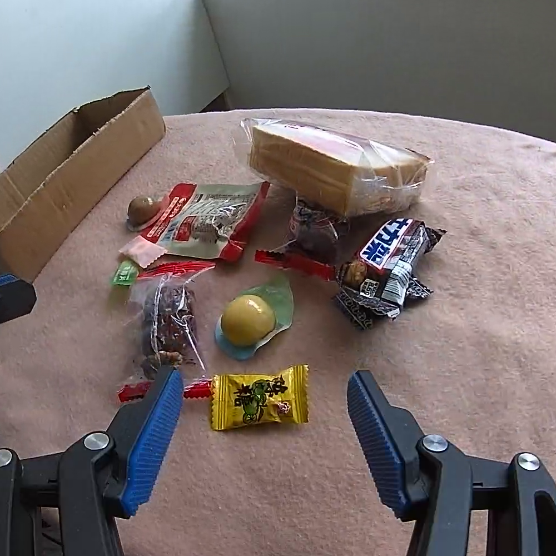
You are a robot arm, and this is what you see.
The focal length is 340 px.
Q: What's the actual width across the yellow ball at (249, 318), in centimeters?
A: 2.7 cm
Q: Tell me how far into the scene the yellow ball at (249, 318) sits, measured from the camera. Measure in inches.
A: 6.8 in
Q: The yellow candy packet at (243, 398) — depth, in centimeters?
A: 15.8 cm
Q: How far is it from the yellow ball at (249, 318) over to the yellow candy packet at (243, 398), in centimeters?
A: 4.1 cm
